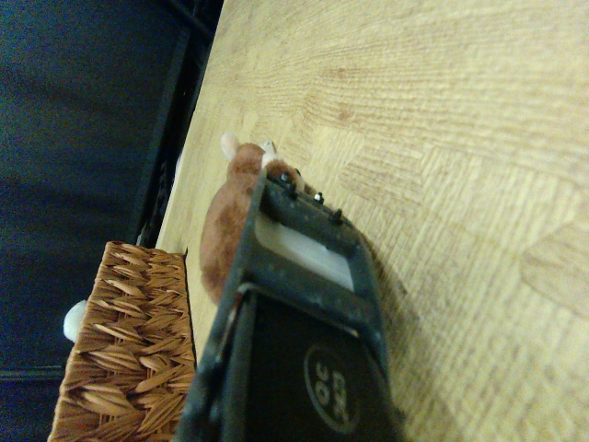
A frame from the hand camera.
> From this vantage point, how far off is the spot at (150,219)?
0.691m
